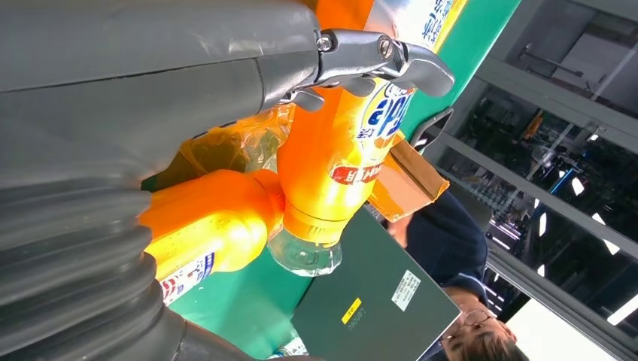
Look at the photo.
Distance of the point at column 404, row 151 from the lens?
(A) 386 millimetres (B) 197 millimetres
(A)
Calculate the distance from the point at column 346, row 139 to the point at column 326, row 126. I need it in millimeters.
14 millimetres
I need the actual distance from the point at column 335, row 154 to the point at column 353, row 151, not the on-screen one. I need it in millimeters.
11 millimetres
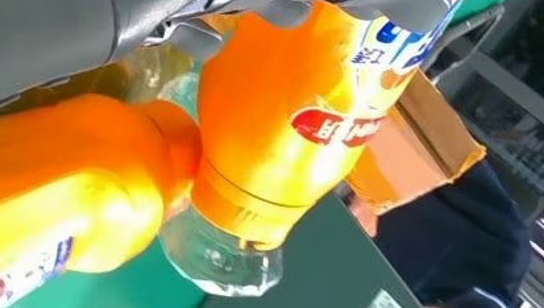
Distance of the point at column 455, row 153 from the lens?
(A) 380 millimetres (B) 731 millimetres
(A)
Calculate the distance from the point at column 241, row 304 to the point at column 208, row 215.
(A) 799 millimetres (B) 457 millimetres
(B)
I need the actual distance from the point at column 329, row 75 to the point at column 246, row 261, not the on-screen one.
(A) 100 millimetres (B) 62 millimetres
(A)
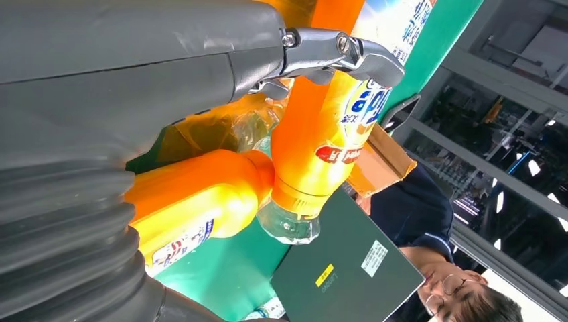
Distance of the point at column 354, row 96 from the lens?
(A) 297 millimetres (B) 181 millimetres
(B)
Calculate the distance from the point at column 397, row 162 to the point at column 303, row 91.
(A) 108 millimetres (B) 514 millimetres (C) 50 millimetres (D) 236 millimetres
(D)
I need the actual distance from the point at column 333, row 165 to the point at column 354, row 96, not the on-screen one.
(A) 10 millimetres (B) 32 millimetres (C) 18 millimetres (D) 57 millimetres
(D)
